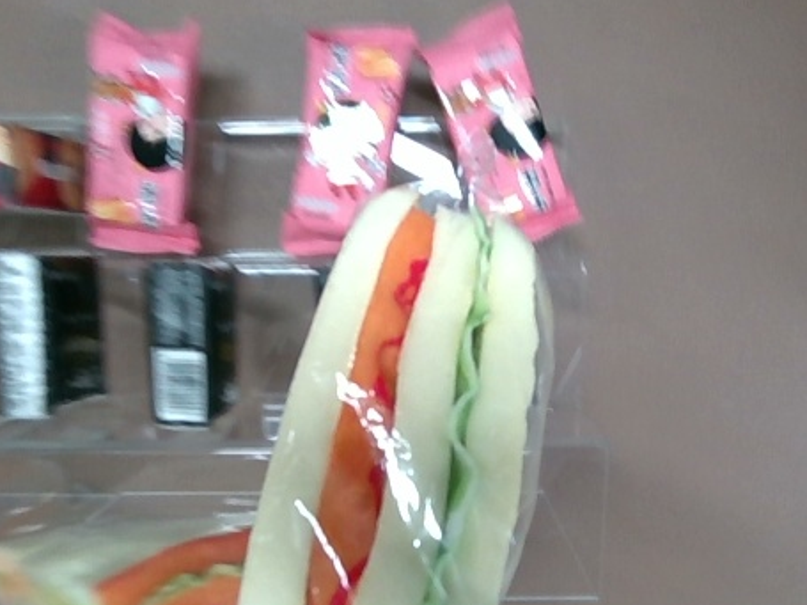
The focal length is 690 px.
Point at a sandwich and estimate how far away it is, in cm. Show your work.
Pixel: (389, 524)
Endpoints: (263, 493), (516, 556)
Apparent size = √((516 - 263)² + (556 - 493)²) = 261 px
True size ≈ 5.1 cm
Distance from the camera = focal length × true size / apparent size = 690 × 5.1 / 261 = 13.5 cm
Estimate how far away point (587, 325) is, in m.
0.446
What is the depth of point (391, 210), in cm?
16.7
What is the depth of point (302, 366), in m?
0.145
